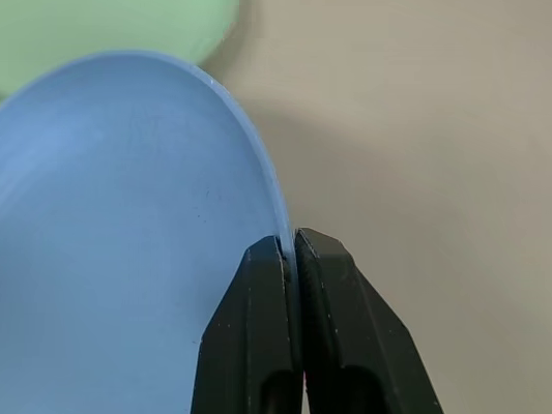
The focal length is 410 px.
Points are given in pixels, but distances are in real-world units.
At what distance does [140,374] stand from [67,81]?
116 mm

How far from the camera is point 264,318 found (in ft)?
0.216

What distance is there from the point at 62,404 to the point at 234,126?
0.105 metres

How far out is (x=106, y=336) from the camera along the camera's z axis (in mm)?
126

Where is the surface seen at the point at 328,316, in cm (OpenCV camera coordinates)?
(0.9, 1.8, 6.7)

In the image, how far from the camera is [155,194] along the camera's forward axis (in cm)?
13.6

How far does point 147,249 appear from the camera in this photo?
5.16 inches

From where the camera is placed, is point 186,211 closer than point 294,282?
No

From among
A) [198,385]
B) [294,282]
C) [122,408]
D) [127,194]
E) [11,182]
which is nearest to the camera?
[198,385]

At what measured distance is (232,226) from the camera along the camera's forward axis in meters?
0.120

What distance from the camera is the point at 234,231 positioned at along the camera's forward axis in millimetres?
119

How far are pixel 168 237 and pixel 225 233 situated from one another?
2.1 centimetres

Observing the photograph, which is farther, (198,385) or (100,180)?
(100,180)

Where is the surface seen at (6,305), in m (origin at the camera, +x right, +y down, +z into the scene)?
(-0.108, 0.040, 0.156)

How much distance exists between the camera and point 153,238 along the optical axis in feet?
0.432

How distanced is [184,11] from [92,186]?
15.5cm

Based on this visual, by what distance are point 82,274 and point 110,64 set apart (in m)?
0.077

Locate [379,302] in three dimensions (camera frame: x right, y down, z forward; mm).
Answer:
(18, 16, 71)

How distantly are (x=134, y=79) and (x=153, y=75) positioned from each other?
10mm

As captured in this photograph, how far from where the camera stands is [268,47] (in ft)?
0.819

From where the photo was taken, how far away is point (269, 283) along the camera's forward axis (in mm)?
73

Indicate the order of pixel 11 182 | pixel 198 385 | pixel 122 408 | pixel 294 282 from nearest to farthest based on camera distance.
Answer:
1. pixel 198 385
2. pixel 294 282
3. pixel 122 408
4. pixel 11 182

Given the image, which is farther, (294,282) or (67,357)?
(67,357)
